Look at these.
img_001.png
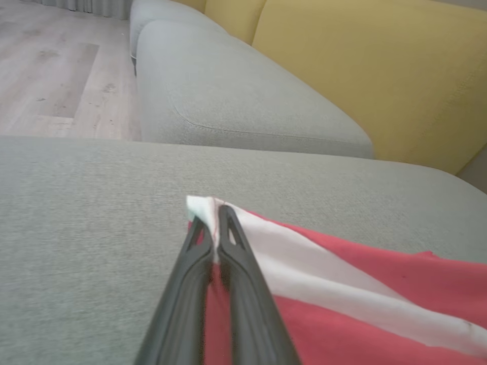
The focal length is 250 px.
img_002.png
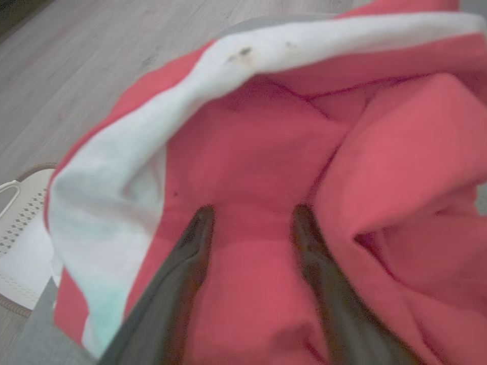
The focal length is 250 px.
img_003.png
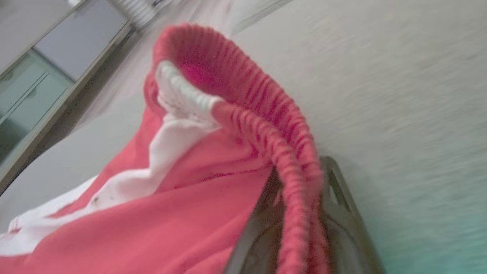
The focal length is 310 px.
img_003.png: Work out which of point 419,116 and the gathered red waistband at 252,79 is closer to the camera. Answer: point 419,116
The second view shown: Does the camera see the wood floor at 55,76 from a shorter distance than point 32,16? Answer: yes
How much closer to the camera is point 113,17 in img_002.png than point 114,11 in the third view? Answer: 1.736 m
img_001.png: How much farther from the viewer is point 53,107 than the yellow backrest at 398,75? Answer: approximately 0.237 m
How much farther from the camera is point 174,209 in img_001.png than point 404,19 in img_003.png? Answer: 0.051 m
